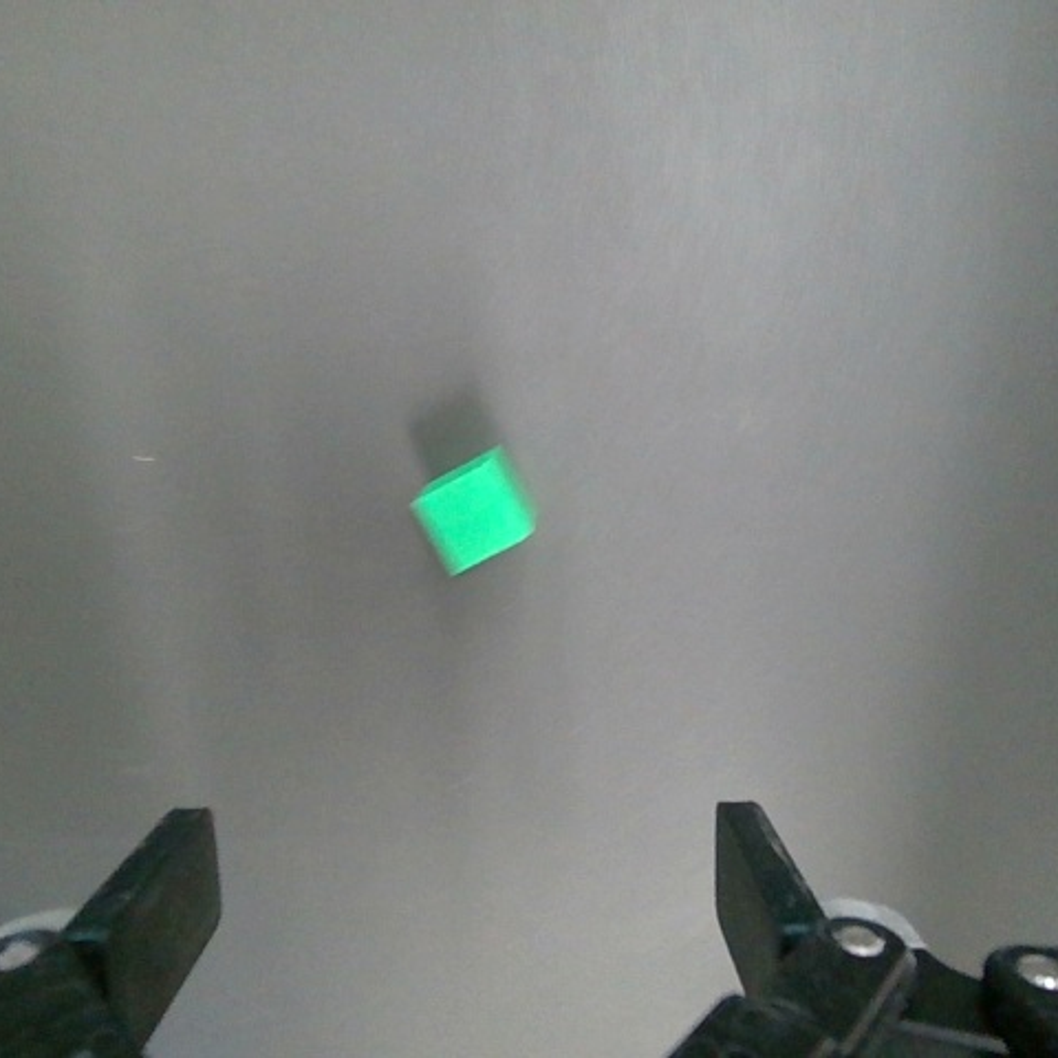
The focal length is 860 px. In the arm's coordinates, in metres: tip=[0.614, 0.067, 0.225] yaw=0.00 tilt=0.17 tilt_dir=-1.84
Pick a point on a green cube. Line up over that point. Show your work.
Green cube: pixel (474, 512)
Going straight down, the gripper lands at: (522, 550)
Error right in the picture ≈ -0.017 m
Error up in the picture ≈ 0.024 m
Picture right, in the arm's axes = (cos(yaw), sin(yaw)) = (cos(0.00), sin(0.00)) = (1.000, 0.000)
Picture up, in the arm's axes = (-sin(yaw), cos(yaw)) = (0.000, 1.000)
Move = error right · picture right + error up · picture up = -0.017 · (1.000, 0.000) + 0.024 · (0.000, 1.000) = (-0.017, 0.024) m
New position = tip + move = (0.614, 0.067) + (-0.017, 0.024) = (0.597, 0.091) m
Distance to move = √((-0.017)² + 0.024²) = 0.029 m
Already lined up (within 0.02 m)? 0.029 ≥ 0.02, so no
